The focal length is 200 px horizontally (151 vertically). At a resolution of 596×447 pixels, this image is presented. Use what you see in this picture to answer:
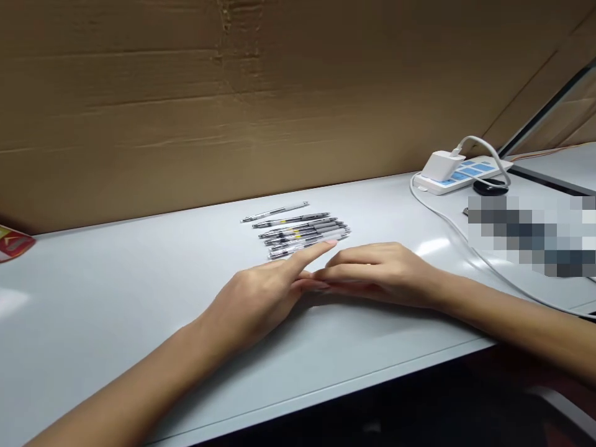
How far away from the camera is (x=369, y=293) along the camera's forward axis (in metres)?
0.202

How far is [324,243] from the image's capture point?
18.7cm

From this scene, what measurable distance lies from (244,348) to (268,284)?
79mm

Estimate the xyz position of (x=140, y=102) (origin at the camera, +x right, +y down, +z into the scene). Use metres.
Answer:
(-0.212, -0.217, 0.258)

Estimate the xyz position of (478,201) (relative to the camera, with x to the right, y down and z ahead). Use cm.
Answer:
(33.5, -5.5, 37.6)

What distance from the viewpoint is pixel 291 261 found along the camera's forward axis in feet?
0.552

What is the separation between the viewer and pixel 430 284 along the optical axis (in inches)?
7.13

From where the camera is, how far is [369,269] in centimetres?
17.8

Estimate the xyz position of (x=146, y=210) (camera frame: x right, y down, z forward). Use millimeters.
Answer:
(-296, -33, 374)

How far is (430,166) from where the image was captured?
0.400 metres

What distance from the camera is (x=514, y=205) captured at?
1.170 ft

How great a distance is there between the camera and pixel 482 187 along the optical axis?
15.59 inches

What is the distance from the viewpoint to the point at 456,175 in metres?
0.410
